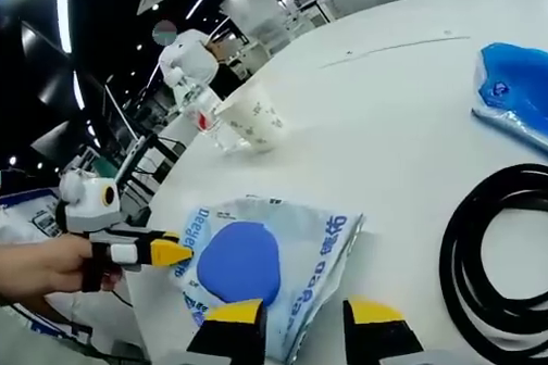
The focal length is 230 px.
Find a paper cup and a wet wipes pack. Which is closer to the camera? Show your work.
Paper cup: pixel (248, 110), depth: about 25.6 cm
Wet wipes pack: pixel (274, 251), depth: about 17.9 cm
Compare the depths: 17.9 < 25.6
Closer to the camera: wet wipes pack
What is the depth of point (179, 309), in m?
0.218
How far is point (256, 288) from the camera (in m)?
0.164
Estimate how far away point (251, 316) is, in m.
0.089
